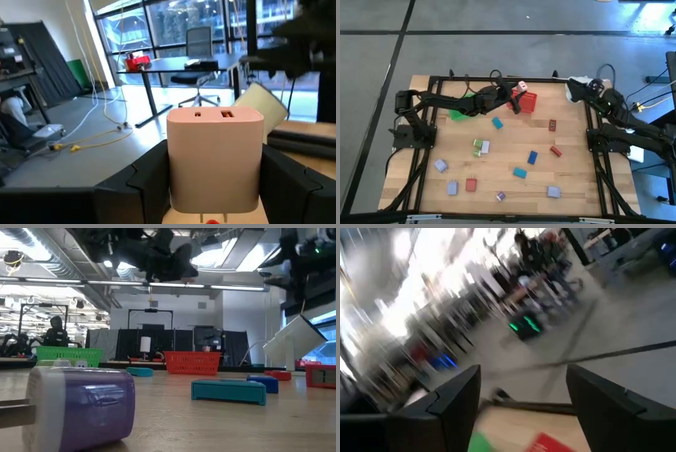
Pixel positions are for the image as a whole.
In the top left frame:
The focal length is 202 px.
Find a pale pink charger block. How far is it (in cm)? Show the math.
Pixel: (215, 152)
Endpoints: (169, 160), (260, 160)
Apparent size = 260 − 169 = 91 px
Actual size ≈ 3.9 cm
Distance = focal length × actual size / apparent size = 202 × 3.9 / 91 = 8.7 cm
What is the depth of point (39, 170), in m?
2.185
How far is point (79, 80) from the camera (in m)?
4.658
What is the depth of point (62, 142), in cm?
273.0
